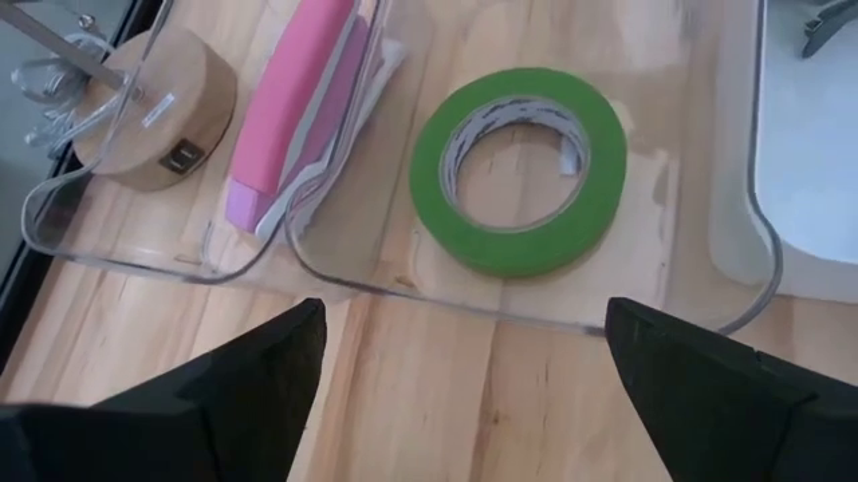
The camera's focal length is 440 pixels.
Q1. If objects are stored in an array ordered by image column, with index 0 at the left, which gets index 0: the green tape roll or the round wooden puck?
A1. The round wooden puck

Q2. Which way could the round wooden puck slide in the image and risk hitting the green tape roll, right or left?
A2. Right

